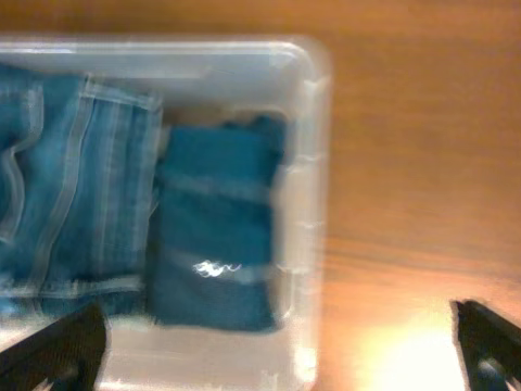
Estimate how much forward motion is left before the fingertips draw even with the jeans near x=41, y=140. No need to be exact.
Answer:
0.23 m.
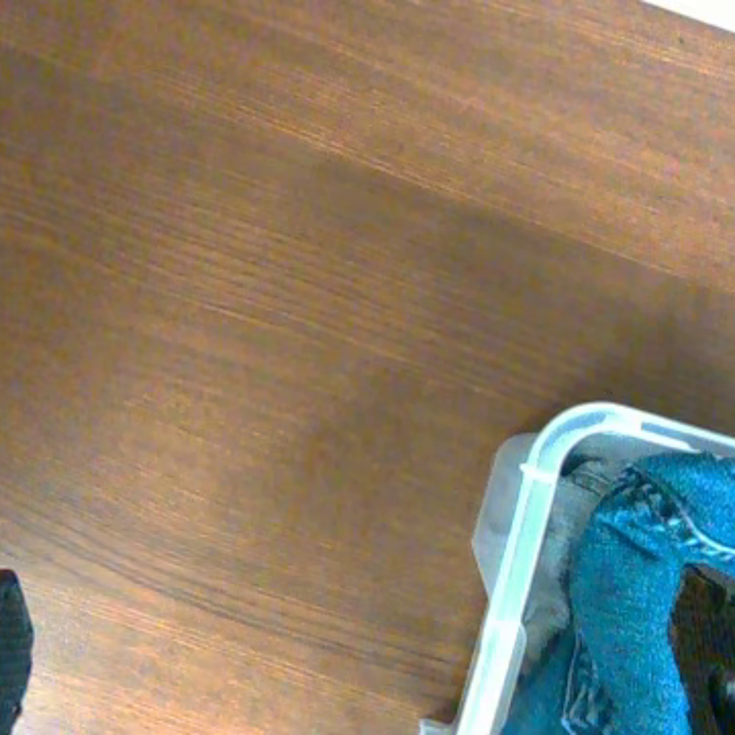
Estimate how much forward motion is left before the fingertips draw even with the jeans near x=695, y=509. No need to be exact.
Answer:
0.12 m.
